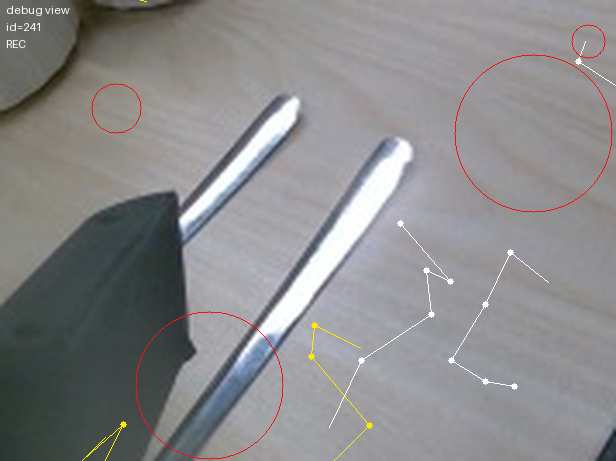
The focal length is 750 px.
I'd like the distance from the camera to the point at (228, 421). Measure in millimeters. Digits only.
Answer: 161
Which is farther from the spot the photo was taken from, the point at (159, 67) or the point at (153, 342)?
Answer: point at (159, 67)
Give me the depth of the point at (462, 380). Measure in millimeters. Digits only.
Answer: 154
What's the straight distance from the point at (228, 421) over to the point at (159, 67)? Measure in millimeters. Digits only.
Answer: 115
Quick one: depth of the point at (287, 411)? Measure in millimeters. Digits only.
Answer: 159
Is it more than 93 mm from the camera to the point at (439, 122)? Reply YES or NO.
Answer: YES
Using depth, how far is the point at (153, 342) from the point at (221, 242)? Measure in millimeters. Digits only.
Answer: 96
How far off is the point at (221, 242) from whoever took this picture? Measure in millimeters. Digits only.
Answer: 187
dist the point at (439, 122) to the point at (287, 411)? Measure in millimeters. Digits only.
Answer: 83
